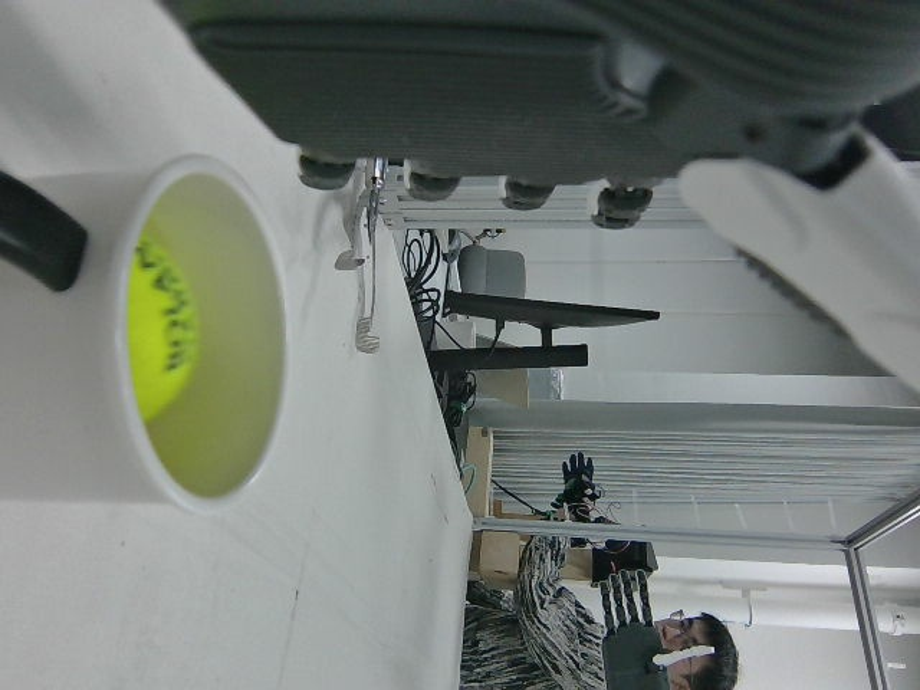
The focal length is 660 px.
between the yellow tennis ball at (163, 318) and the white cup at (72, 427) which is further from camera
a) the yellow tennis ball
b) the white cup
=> a
